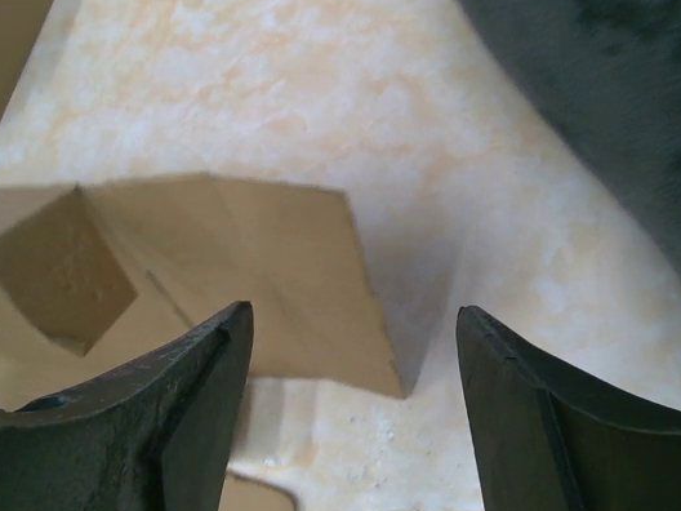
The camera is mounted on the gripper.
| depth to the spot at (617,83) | 18.0 centimetres. |
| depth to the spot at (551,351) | 30.0 centimetres. |
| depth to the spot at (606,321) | 29.5 centimetres. |
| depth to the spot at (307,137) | 38.7 centimetres. |
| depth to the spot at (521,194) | 32.9 centimetres. |
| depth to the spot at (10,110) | 49.1 centimetres. |
